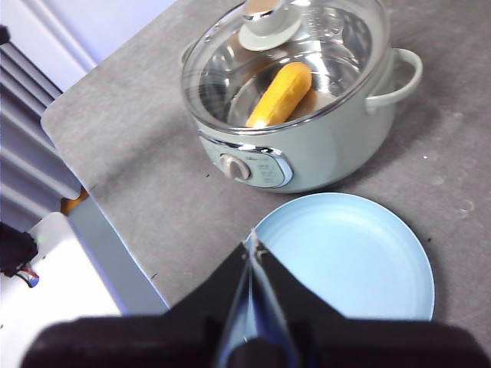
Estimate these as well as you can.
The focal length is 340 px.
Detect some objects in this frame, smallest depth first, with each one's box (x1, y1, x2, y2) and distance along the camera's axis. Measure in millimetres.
1. electric cooking pot: [182, 0, 423, 192]; 335 mm
2. light blue plate: [256, 193, 434, 320]; 374 mm
3. yellow corn cob: [246, 62, 311, 129]; 434 mm
4. glass pot lid: [182, 0, 389, 134]; 463 mm

